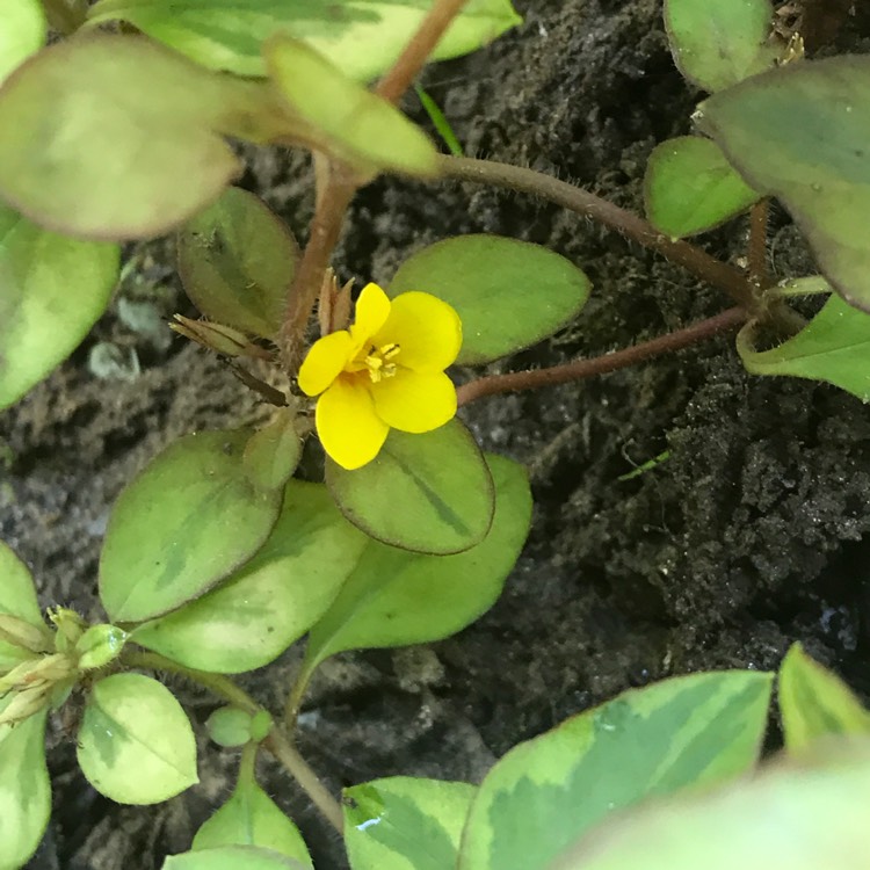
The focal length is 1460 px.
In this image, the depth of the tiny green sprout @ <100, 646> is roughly 4.9 in.
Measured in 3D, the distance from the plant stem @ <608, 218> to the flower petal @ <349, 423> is 1.2 in.
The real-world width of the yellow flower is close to 0.6 in.
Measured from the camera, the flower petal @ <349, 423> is 4.7 in away.
